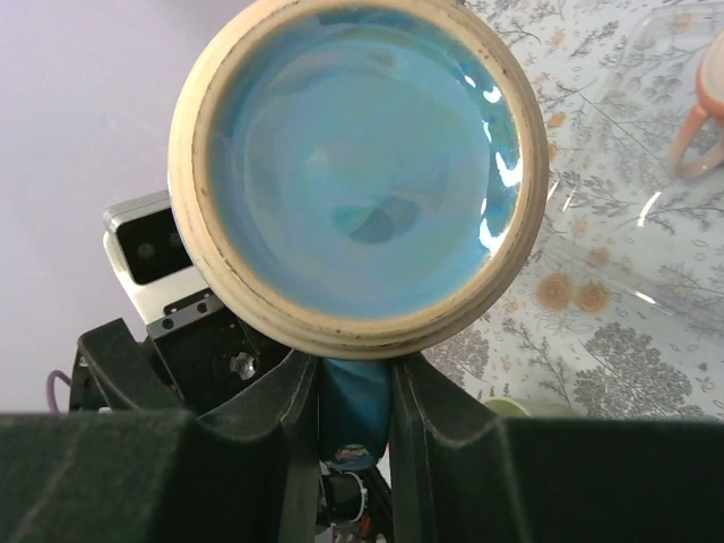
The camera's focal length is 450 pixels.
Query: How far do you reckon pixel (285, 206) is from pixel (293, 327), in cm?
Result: 2.5 centimetres
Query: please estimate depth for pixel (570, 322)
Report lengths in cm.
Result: 43.2 centimetres
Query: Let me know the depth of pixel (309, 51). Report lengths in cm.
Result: 8.7 centimetres
